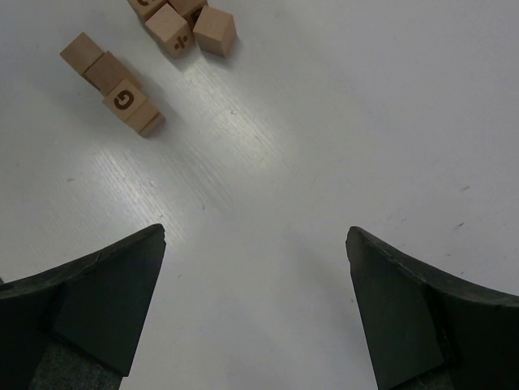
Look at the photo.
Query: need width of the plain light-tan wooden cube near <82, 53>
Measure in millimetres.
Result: 30 millimetres.
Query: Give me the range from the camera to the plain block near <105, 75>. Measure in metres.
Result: 0.279 metres.
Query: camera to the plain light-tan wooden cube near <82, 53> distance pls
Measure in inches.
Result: 11.1 inches.
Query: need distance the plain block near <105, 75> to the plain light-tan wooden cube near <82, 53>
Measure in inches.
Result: 1.2 inches.
